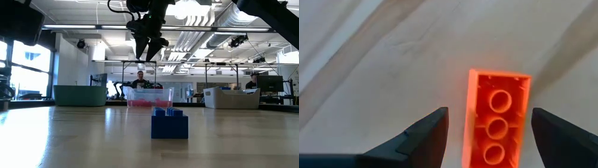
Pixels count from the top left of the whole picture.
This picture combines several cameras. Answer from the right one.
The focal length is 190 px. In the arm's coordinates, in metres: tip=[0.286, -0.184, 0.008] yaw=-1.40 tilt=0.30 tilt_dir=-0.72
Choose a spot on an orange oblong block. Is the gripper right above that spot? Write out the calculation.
Orange oblong block: pixel (496, 126)
Spot straight below the gripper: (493, 116)
Offset right in the image ≈ 0.003 m
Offset up in the image ≈ -0.007 m
Image right, in the arm's axes = (cos(yaw), sin(yaw)) = (cos(-1.40), sin(-1.40)) = (0.170, -0.985)
Image up, in the arm's axes = (-sin(yaw), cos(yaw)) = (0.985, 0.170)
Move = offset right · image right + offset up · image up = 0.003 · (0.170, -0.985) + (-0.007) · (0.985, 0.170) = (-0.006, -0.004) m
Target = tip + move = (0.286, -0.184) + (-0.006, -0.004) = (0.280, -0.188) m
Length of the move = √((-0.006)² + (-0.004)²) = 0.007 m
Lined up (within 0.02 m)? 0.007 < 0.02, so yes
